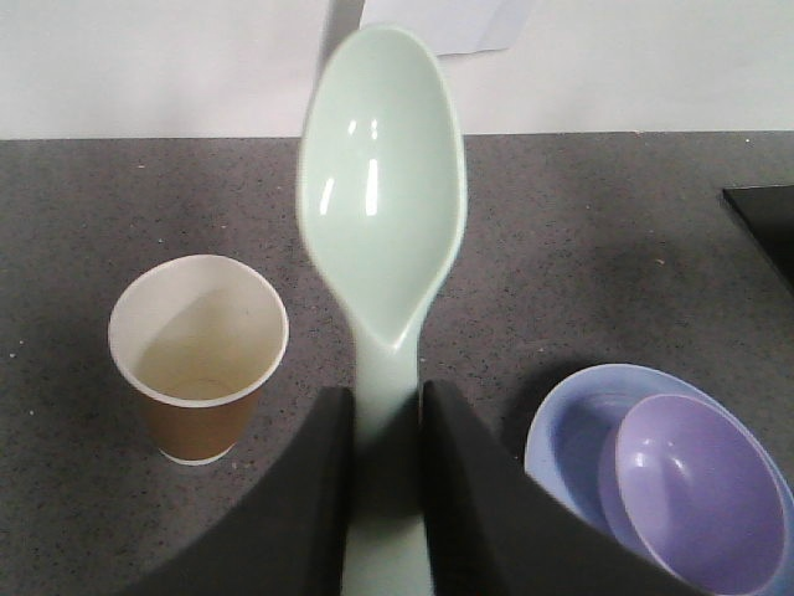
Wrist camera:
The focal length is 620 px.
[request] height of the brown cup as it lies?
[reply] Approximately 0.125 metres
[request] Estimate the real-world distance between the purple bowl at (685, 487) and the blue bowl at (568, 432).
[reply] Approximately 0.101 metres
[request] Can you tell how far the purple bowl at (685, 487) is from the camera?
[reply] Approximately 0.474 metres
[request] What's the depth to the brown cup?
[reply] Approximately 0.383 metres
